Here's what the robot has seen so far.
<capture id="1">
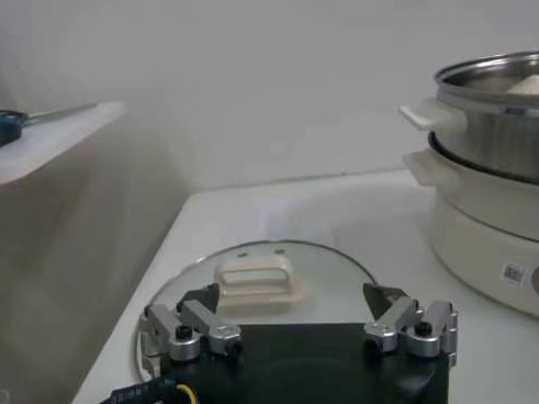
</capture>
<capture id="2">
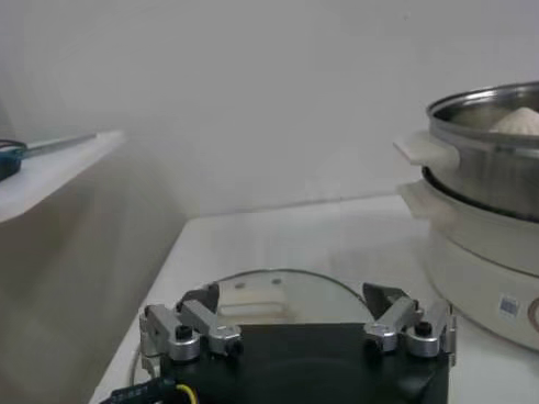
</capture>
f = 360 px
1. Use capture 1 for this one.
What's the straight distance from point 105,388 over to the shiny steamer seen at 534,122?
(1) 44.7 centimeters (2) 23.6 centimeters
1
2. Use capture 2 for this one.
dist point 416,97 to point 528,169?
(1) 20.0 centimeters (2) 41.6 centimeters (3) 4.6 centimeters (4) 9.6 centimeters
2
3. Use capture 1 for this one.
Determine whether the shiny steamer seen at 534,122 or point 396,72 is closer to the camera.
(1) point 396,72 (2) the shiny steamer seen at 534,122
2
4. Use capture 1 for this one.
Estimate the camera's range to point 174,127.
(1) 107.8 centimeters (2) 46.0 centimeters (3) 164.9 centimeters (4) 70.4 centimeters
4
